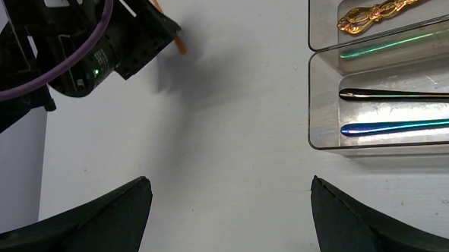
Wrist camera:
### How far to go forward till I'm level with the slim blue chopstick, in centimetres?
10.0 cm.

### Give the horizontal offset in the image from the fingertips to the slim blue chopstick. I need it in centimetres.
10.9 cm right.

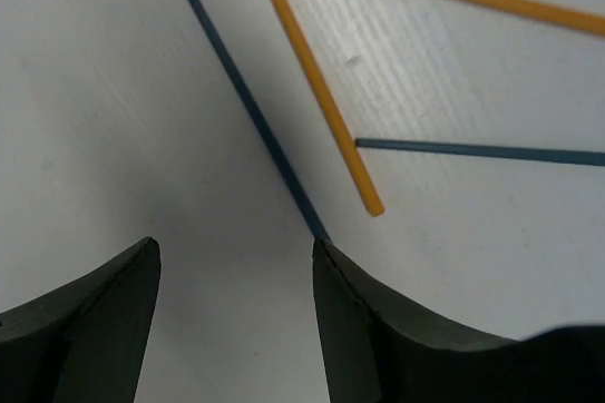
### How far to go forward till I'm level with the orange chopstick at (577, 20), in centimetres?
8.6 cm.

### Give the horizontal offset in the image from the fingertips to the orange chopstick at (577, 20). I need it in centimetres.
13.7 cm right.

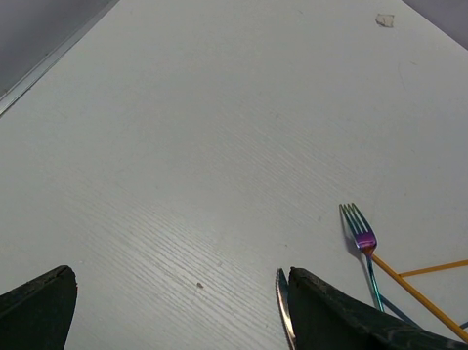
### How far to go forward till I'm level with the fork, in centimetres?
16.9 cm.

### Give the horizontal offset in the image from the fingertips to the orange chopstick at (441, 316). I need it in centimetres.
27.5 cm right.

